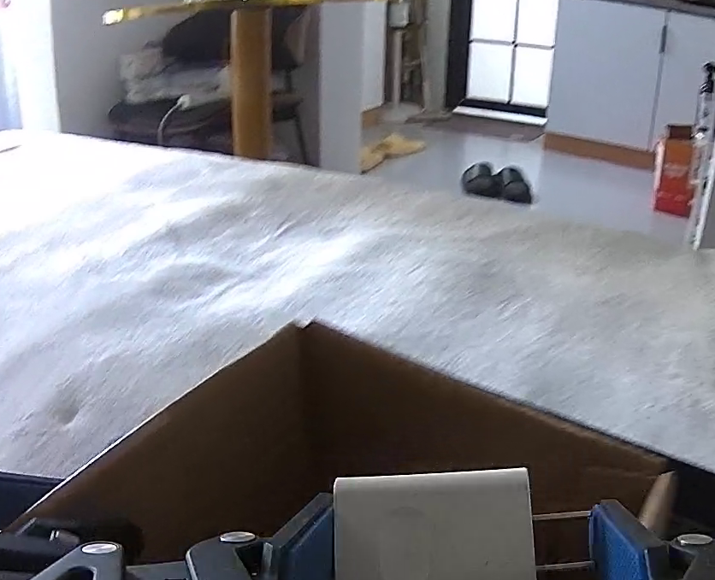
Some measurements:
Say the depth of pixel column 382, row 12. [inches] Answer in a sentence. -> Pixel column 382, row 12 has a depth from the camera of 108.9 in.
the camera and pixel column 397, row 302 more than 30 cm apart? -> Yes.
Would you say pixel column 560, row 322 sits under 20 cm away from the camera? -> No.
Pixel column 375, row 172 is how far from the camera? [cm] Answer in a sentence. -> Pixel column 375, row 172 is at a depth of 224.0 cm.
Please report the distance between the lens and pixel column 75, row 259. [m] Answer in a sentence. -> The estimated depth of pixel column 75, row 259 from the camera is 0.562 m.
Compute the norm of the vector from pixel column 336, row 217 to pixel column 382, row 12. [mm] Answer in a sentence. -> Pixel column 336, row 217 and pixel column 382, row 12 sit about 2448 mm from each other.
